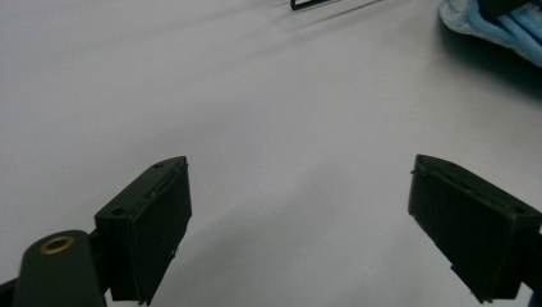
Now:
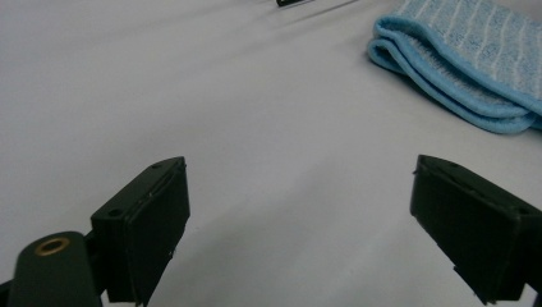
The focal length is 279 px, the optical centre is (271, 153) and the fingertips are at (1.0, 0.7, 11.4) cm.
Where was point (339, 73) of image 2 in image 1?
[353, 75]
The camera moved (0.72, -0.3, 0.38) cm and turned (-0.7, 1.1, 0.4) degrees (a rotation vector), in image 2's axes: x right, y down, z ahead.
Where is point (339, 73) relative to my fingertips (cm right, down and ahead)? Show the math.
In image 1: (353, 75)
Lens distortion: small
Corrected for the turn = (353, 75) rotated by (0.7, -1.1, -0.4) degrees = (347, 71)
Parallax in x = 347 - 339 = 8 px, too small to triangulate
Depth ~ 20.6 cm
Right of the camera = (x - centre x) * depth / focal length = (339 - 271) * 20.6 / 279 = 5.0 cm
Down from the camera = (y - centre y) * depth / focal length = (73 - 153) * 20.6 / 279 = -5.9 cm
From the fingertips = (right, down, depth) - fingertips = (5.0, -5.9, 20.6) - (1.0, 0.7, 11.4) = (4.0, -6.6, 9.2) cm
If I closed now, would that point be between the fingertips? no
